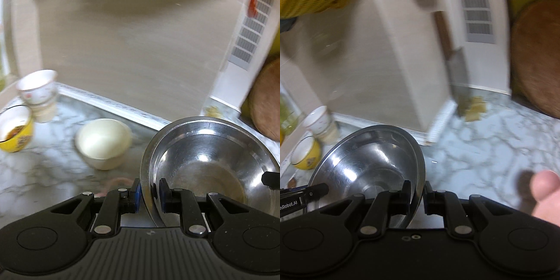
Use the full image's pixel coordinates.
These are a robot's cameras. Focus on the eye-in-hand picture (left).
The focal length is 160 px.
<question>Less than 0.77 m between the lens and the cream bowl at (103, 143)? Yes or no?</question>
<answer>yes</answer>
<question>Which is closer: pixel (39, 238), the marble counter at (44, 168)?</question>
<answer>pixel (39, 238)</answer>
<question>Work out how far the yellow bowl at (13, 129) is from the camera's viewpoint.</question>
<answer>around 0.349 m</answer>
